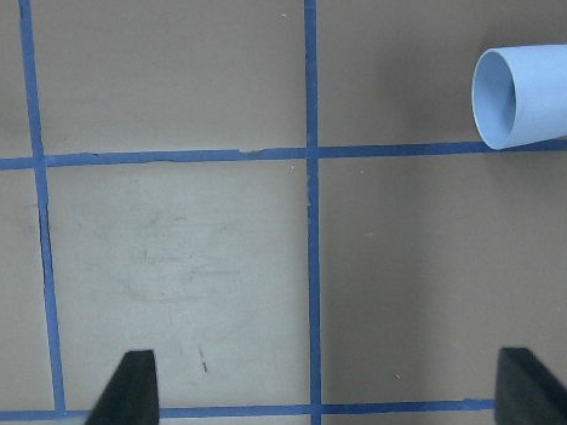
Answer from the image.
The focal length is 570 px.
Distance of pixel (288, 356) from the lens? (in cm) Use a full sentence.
Looking through the camera, pixel (288, 356) is about 50 centimeters away.
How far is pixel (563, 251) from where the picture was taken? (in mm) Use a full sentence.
The range from the camera to pixel (563, 251) is 513 millimeters.
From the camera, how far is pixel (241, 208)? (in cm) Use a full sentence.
The estimated depth of pixel (241, 208) from the camera is 48 centimeters.
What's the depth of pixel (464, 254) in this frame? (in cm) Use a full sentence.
Measured from the camera, pixel (464, 254) is 51 centimeters away.
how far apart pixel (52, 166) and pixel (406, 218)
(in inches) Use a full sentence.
The real-world distance between pixel (52, 166) and pixel (406, 218) is approximately 12 inches.
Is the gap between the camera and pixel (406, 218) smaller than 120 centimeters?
yep
